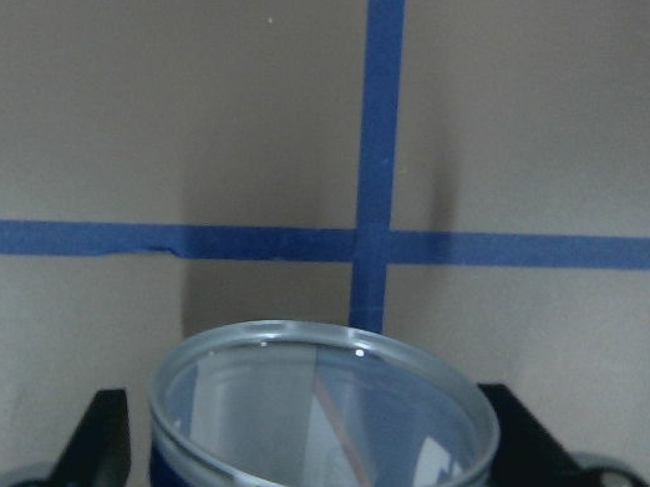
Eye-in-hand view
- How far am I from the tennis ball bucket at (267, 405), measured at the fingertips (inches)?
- I estimate 0.4in.
